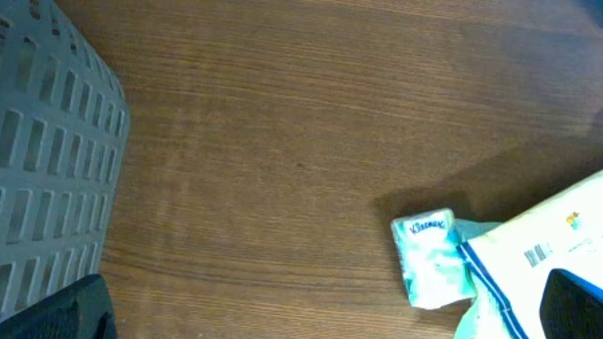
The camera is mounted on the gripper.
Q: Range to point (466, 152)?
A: 398 mm
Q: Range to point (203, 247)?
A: 393 mm
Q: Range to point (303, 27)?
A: 414 mm
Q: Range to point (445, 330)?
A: 381 mm
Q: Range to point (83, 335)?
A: 93 mm
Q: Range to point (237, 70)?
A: 410 mm
